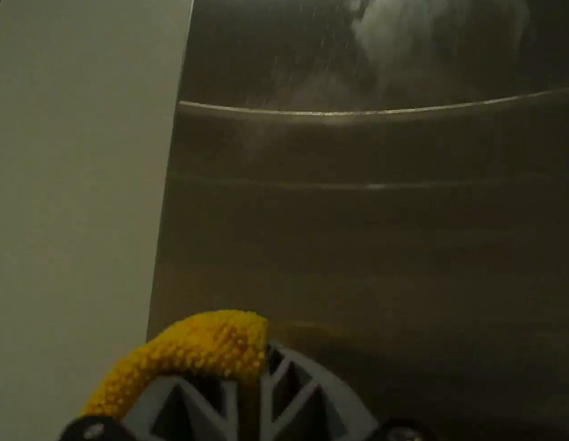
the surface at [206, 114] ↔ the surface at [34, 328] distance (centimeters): 16.9
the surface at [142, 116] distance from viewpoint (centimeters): 23.0
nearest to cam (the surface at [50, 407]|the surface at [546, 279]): surface at [546, 279]
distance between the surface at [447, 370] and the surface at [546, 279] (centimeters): 3.3
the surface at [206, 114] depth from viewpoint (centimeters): 16.3
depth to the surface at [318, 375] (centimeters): 9.6
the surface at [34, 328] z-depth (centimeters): 23.3
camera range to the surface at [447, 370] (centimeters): 10.8
